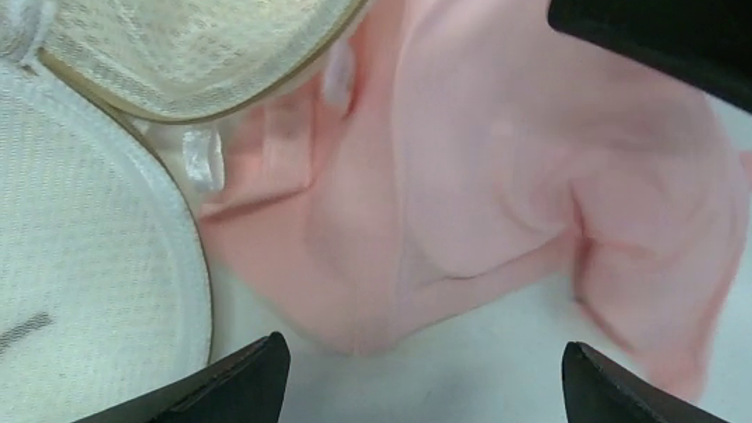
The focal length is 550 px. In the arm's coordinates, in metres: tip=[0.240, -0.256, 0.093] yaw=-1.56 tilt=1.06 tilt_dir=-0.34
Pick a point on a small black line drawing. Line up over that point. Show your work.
Small black line drawing: pixel (40, 321)
Where the gripper would land: (327, 342)
Error right in the picture ≈ -0.094 m
Error up in the picture ≈ 0.007 m
Picture right, in the arm's axes = (cos(yaw), sin(yaw)) = (cos(-1.56), sin(-1.56)) = (0.011, -1.000)
Picture up, in the arm's axes = (-sin(yaw), cos(yaw)) = (1.000, 0.011)
Move = error right * picture right + error up * picture up = -0.094 * (0.011, -1.000) + 0.007 * (1.000, 0.011) = (0.006, 0.094) m
Goal = tip + move = (0.240, -0.256) + (0.006, 0.094) = (0.246, -0.162) m
Length of the move = sqrt(0.006^2 + 0.094^2) = 0.094 m
Lined up before moving (within 0.02 m)? 0.094 >= 0.02, so no
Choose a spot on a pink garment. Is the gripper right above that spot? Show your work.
Pink garment: pixel (501, 155)
Where the gripper would land: (327, 342)
Error right in the picture ≈ 0.072 m
Error up in the picture ≈ 0.084 m
Picture right, in the arm's axes = (cos(yaw), sin(yaw)) = (cos(-1.56), sin(-1.56)) = (0.011, -1.000)
Picture up, in the arm's axes = (-sin(yaw), cos(yaw)) = (1.000, 0.011)
Move = error right * picture right + error up * picture up = 0.072 * (0.011, -1.000) + 0.084 * (1.000, 0.011) = (0.085, -0.071) m
Goal = tip + move = (0.240, -0.256) + (0.085, -0.071) = (0.325, -0.327) m
Length of the move = sqrt(0.085^2 + (-0.071)^2) = 0.111 m
Lined up (within 0.02 m)? 0.111 >= 0.02, so no
